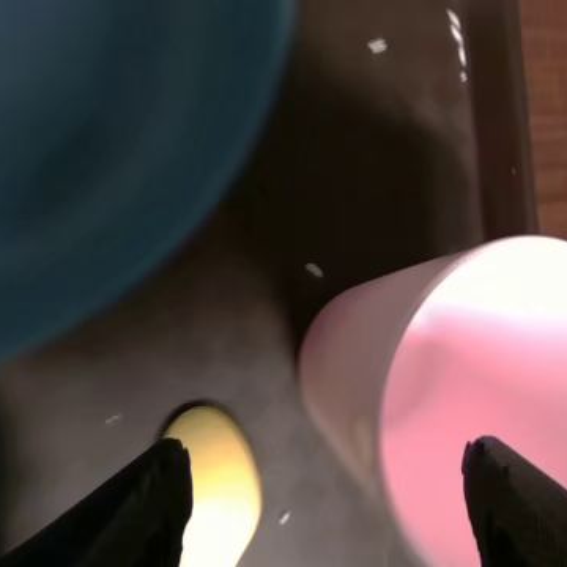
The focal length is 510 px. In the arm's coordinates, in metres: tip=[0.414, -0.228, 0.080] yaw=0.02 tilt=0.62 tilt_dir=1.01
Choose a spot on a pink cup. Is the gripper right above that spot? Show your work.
Pink cup: pixel (507, 392)
Spot straight below the gripper: (231, 395)
Offset right in the image ≈ 0.072 m
Offset up in the image ≈ 0.005 m
Image right, in the arm's axes = (cos(yaw), sin(yaw)) = (cos(0.02), sin(0.02)) = (1.000, 0.020)
Image up, in the arm's axes = (-sin(yaw), cos(yaw)) = (-0.020, 1.000)
Move = offset right × image right + offset up × image up = 0.072 × (1.000, 0.020) + 0.005 × (-0.020, 1.000) = (0.072, 0.006) m
New position = tip + move = (0.414, -0.228) + (0.072, 0.006) = (0.486, -0.222) m
Length of the move = √(0.072² + 0.006²) = 0.072 m
Lined up (within 0.02 m)? 0.072 ≥ 0.02, so no
